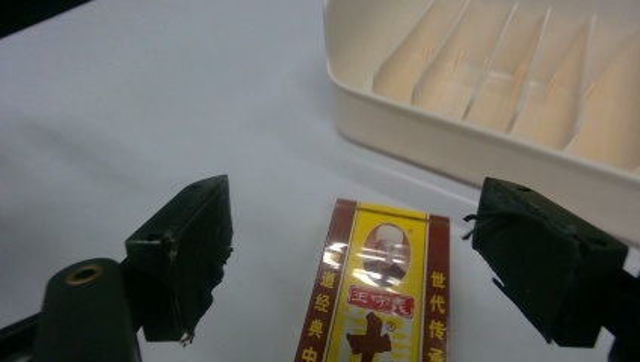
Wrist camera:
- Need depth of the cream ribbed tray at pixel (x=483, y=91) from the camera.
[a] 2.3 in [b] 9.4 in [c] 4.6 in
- b
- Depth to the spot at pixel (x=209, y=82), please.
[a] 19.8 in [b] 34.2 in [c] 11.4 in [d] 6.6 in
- c
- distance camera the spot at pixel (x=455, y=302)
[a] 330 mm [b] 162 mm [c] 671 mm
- b
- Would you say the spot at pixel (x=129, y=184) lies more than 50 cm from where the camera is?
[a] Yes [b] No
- b
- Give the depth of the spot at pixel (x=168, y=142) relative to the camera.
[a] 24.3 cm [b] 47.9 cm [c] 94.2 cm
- a
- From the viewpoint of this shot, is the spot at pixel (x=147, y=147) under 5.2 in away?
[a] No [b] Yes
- a
